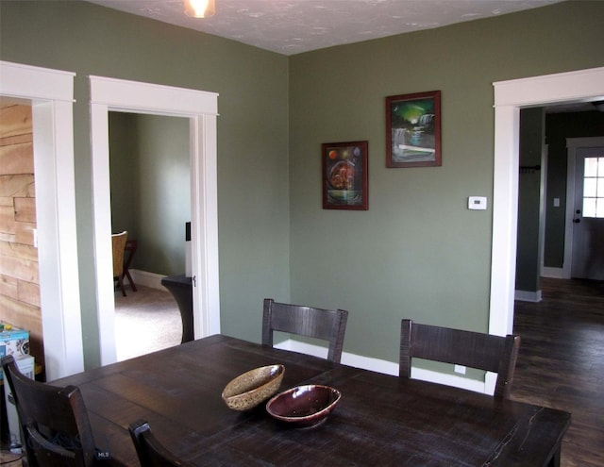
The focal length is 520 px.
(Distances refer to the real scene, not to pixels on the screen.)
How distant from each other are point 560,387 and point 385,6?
2896 mm

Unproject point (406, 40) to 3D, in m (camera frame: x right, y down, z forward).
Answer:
(0.73, -1.36, 3.61)

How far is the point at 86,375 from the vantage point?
78.3 inches

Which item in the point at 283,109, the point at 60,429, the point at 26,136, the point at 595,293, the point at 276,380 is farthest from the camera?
the point at 595,293

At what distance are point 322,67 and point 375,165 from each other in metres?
0.90

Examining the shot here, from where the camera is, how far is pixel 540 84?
3113 mm

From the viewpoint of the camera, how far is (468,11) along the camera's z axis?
3.15 metres

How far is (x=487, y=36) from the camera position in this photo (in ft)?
10.8

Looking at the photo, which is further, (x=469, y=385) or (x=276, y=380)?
(x=469, y=385)

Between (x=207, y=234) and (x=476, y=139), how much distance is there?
195 cm

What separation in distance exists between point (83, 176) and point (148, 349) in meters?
2.22

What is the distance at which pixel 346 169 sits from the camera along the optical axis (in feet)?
13.1

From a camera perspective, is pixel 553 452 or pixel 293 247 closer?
pixel 553 452

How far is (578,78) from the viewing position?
297cm

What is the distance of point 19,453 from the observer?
2.81 metres

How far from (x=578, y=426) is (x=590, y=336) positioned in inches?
86.3

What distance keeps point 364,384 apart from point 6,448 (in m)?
2.22

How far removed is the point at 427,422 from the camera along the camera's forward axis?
1.56 metres

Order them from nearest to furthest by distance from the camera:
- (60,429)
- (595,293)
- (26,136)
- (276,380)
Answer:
(60,429) < (276,380) < (26,136) < (595,293)

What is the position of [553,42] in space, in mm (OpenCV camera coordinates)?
(1494, -1132, 3061)

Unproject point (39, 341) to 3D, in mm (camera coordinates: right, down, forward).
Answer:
(-1623, 664, 3182)

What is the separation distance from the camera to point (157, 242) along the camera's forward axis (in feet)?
23.4

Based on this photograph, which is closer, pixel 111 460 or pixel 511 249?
pixel 111 460
